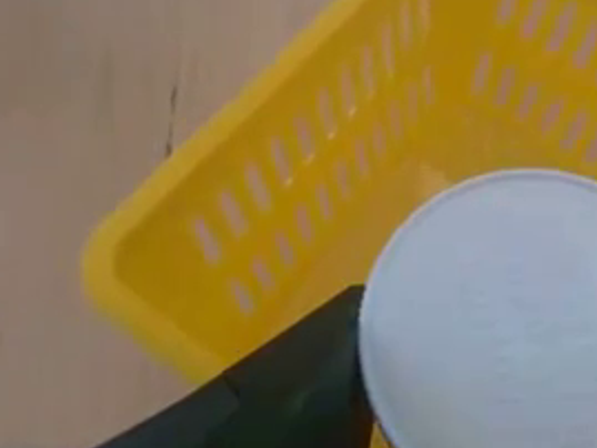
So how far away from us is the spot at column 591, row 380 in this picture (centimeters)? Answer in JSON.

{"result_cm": 7.8}

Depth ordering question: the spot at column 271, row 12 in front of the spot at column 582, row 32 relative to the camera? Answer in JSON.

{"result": false}

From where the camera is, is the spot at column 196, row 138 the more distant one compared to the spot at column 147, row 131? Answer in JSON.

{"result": false}

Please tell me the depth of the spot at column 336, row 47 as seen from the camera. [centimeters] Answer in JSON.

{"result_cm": 13.9}

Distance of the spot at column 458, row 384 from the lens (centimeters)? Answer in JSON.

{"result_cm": 8.1}

